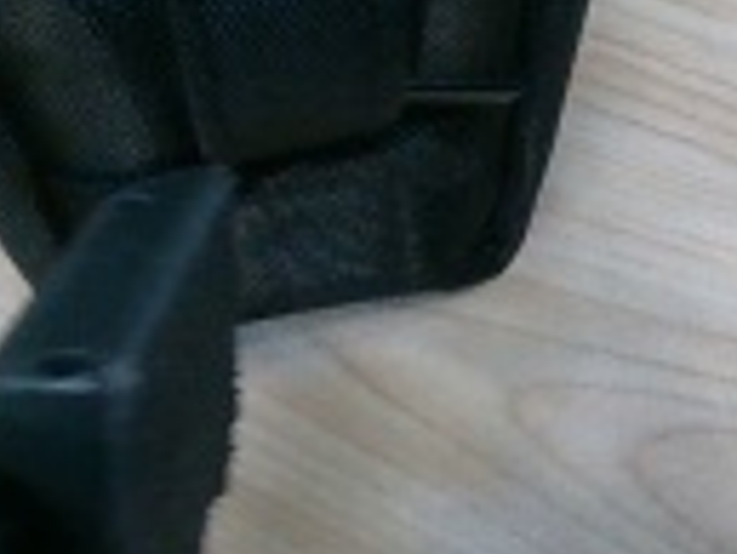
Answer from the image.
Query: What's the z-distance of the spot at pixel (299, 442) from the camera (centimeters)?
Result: It's 14.4 cm away.
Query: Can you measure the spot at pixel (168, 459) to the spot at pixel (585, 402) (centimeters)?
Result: Somewhere around 7.7 cm.
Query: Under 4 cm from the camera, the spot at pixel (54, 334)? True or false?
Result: false
